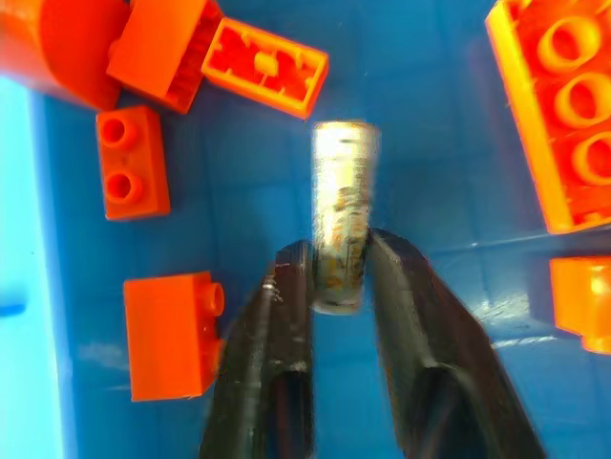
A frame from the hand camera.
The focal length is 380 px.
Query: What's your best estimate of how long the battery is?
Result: 51 mm
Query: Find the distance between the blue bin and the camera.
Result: 119 mm
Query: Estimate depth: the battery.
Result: 95 mm
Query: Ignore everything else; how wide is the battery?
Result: 15 mm
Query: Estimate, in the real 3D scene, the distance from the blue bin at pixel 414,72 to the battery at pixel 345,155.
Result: 46 mm
